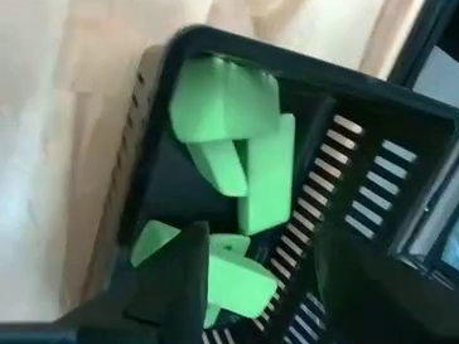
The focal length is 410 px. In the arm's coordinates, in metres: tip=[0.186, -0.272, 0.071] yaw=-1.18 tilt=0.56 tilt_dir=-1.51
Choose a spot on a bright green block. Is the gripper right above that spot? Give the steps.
Bright green block: pixel (214, 156)
Where the gripper would land: (172, 151)
Error right in the image ≈ 0.009 m
Error up in the image ≈ 0.003 m
Image right, in the arm's axes = (cos(yaw), sin(yaw)) = (cos(-1.18), sin(-1.18)) = (0.381, -0.925)
Image up, in the arm's axes = (-sin(yaw), cos(yaw)) = (0.925, 0.381)
Move = error right × image right + error up × image up = 0.009 × (0.381, -0.925) + 0.003 × (0.925, 0.381) = (0.006, -0.007) m
Goal = tip + move = (0.186, -0.272) + (0.006, -0.007) = (0.192, -0.279) m
Distance to move = √(0.006² + (-0.007)²) = 0.009 m
Lined up (within 0.02 m)? 0.009 < 0.02, so yes
